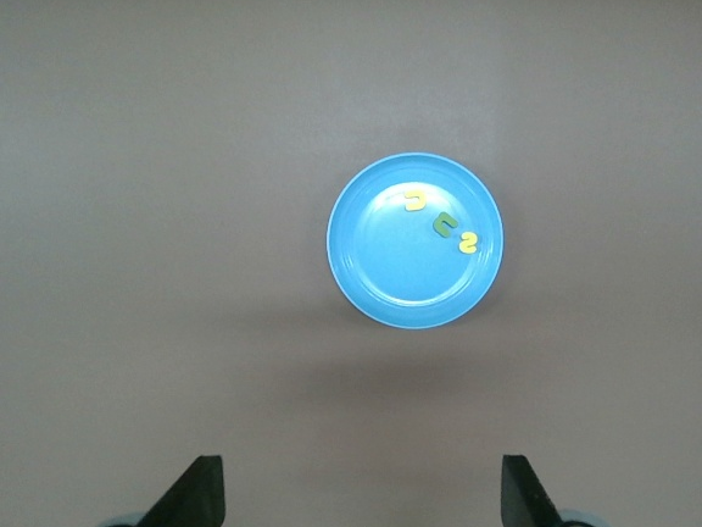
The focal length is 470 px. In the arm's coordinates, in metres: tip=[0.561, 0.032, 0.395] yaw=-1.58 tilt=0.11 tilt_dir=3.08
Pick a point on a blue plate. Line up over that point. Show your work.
Blue plate: pixel (416, 233)
Going straight down, the gripper lands at: (386, 275)
Error right in the picture ≈ 0.035 m
Error up in the picture ≈ 0.047 m
Picture right, in the arm's axes = (cos(yaw), sin(yaw)) = (cos(-1.58), sin(-1.58)) = (-0.009, -1.000)
Picture up, in the arm's axes = (-sin(yaw), cos(yaw)) = (1.000, -0.009)
Move = error right × picture right + error up × picture up = 0.035 × (-0.009, -1.000) + 0.047 × (1.000, -0.009) = (0.047, -0.035) m
Target = tip + move = (0.561, 0.032) + (0.047, -0.035) = (0.608, -0.003) m
Length of the move = √(0.047² + (-0.035)²) = 0.059 m
Lined up already (within 0.02 m)? 0.059 ≥ 0.02, so no
